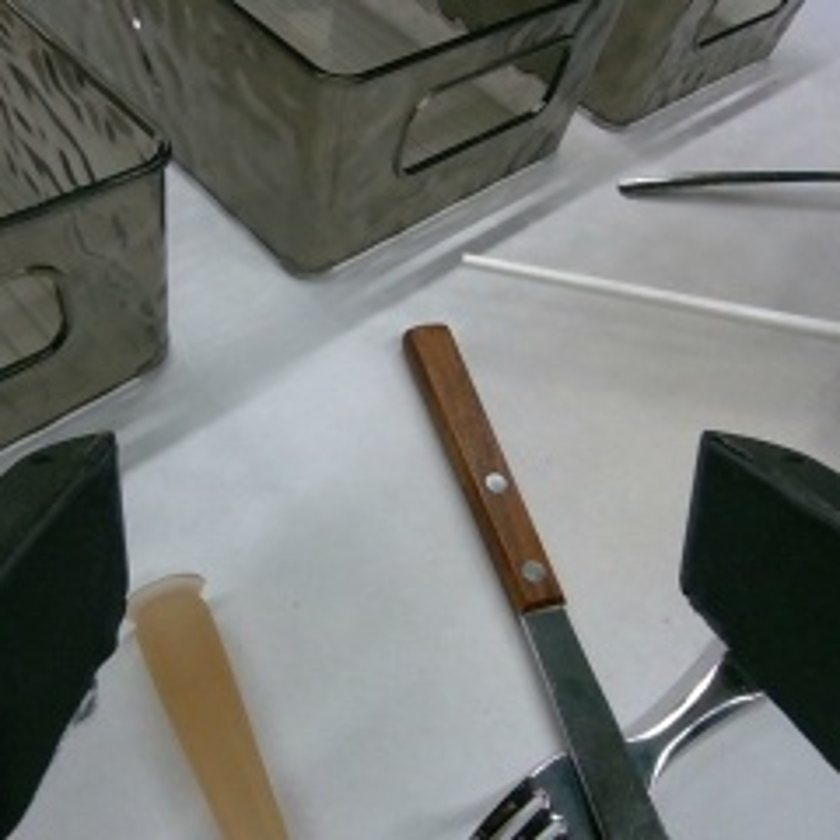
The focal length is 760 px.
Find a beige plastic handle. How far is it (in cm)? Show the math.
Pixel: (201, 691)
Endpoints: (172, 726), (244, 701)
Apparent size = √((244 − 172)² + (726 − 701)²) = 76 px
Physical size ≈ 1.7 cm
Distance from the camera = focal length × physical size / apparent size = 760 × 1.7 / 76 = 17.0 cm
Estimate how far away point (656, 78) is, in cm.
33.4
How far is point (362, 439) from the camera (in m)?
0.231
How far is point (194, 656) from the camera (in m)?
0.178
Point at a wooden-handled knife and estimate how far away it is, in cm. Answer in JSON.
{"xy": [498, 509], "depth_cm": 21.3}
